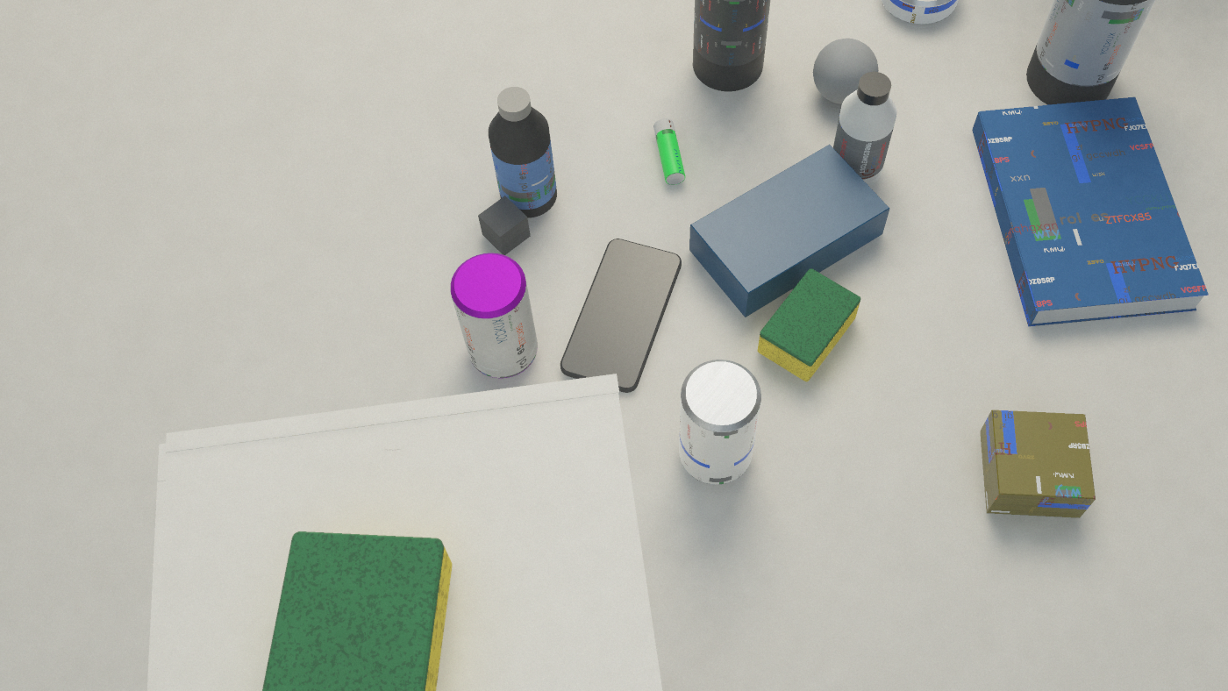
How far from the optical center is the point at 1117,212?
1191 millimetres

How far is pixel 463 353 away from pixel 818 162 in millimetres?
392

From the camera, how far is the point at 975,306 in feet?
3.876

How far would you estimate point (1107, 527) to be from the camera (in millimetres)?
1073

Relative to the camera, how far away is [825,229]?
1.173 meters

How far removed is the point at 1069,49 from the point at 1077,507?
46.3 centimetres

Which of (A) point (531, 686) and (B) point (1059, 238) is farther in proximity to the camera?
(B) point (1059, 238)

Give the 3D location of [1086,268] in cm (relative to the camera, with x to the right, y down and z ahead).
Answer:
(44.4, -7.2, 116.2)

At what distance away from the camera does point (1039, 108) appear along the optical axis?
1253 mm

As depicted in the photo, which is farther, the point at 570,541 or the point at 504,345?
the point at 504,345

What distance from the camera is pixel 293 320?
1.199 meters

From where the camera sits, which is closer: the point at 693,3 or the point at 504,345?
the point at 504,345

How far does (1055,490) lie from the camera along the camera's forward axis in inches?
41.01

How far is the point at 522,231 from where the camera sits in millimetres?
1219

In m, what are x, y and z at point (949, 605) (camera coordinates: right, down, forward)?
(0.283, 0.220, 1.045)

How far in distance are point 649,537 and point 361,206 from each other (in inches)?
18.07

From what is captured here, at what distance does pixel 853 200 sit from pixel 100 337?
73.9 centimetres
